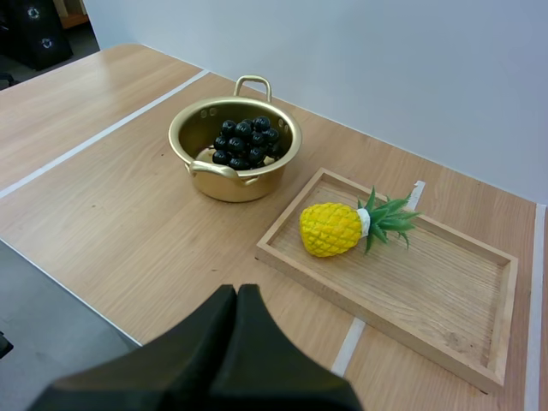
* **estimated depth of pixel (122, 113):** 54.7 centimeters.
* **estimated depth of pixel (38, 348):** 97.0 centimeters.
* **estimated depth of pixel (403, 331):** 31.7 centimeters.
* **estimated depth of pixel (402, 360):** 31.9 centimeters.
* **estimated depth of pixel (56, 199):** 41.7 centimeters.
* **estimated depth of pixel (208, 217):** 41.8 centimeters.
